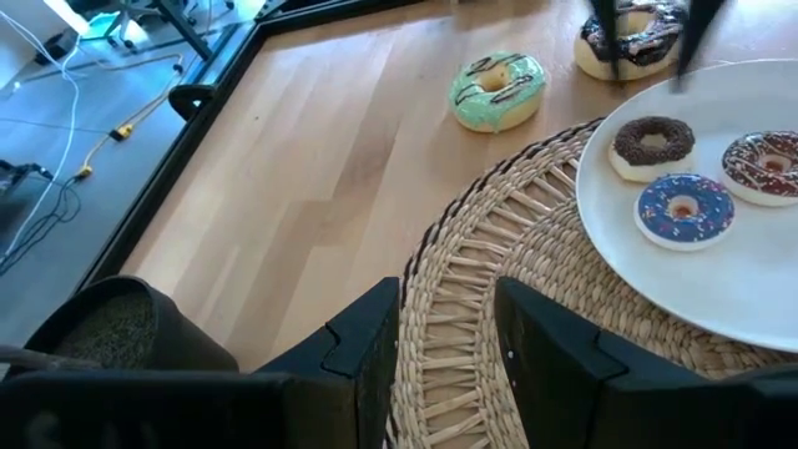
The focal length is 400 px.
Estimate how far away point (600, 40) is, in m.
0.329
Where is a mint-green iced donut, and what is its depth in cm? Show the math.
Location: (498, 91)
Edge pixels: (454, 114), (543, 69)
Span in the image = √((543 - 454)² + (114 - 69)²) = 100 px
Physical span ≈ 8.3 cm
Depth = focal length · physical span / span in the image = 400 · 8.3 / 100 = 33.2 cm
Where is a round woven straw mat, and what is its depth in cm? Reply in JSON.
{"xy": [549, 256], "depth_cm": 27.2}
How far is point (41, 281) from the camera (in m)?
2.181
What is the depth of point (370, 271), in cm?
32.4
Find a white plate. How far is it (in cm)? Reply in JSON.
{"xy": [736, 281], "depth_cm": 22.0}
